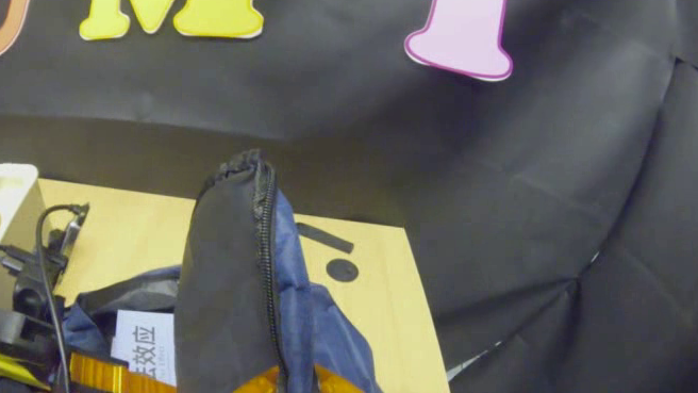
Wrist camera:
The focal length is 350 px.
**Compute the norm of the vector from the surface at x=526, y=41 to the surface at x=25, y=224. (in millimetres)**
794

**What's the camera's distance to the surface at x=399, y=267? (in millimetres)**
650

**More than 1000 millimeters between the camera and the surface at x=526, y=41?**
No

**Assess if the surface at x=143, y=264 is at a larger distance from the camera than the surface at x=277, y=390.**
Yes

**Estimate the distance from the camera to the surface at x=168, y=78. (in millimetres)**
528

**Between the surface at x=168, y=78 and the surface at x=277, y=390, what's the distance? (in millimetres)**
602

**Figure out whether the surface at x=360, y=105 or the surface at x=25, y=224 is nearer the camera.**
surface at x=25, y=224

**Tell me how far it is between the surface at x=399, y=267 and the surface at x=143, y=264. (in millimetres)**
465

